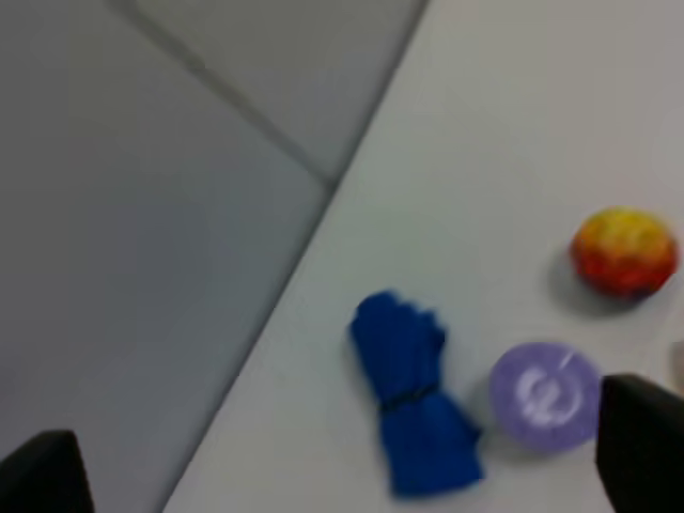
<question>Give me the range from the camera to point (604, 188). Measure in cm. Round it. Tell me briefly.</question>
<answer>In camera coordinates, point (604, 188) has a depth of 50 cm.</answer>
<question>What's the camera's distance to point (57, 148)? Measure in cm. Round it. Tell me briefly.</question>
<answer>The z-distance from the camera to point (57, 148) is 43 cm.</answer>
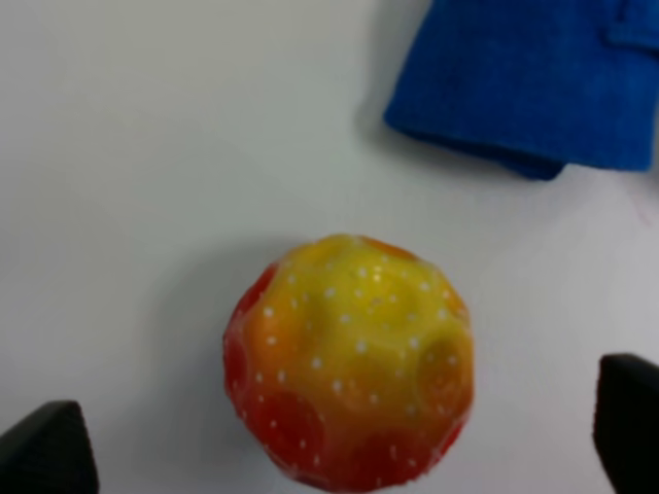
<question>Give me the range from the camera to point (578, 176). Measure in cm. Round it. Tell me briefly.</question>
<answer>In camera coordinates, point (578, 176) has a depth of 22 cm.</answer>
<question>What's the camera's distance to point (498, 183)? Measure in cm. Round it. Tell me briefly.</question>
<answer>The z-distance from the camera to point (498, 183) is 22 cm.</answer>
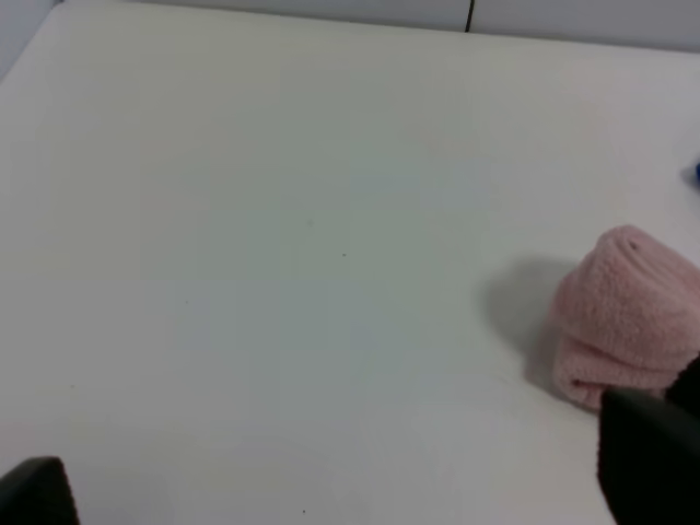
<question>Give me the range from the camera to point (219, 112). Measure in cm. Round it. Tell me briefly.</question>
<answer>In camera coordinates, point (219, 112) has a depth of 59 cm.</answer>
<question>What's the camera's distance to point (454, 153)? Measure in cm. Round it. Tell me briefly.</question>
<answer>The z-distance from the camera to point (454, 153) is 56 cm.</answer>
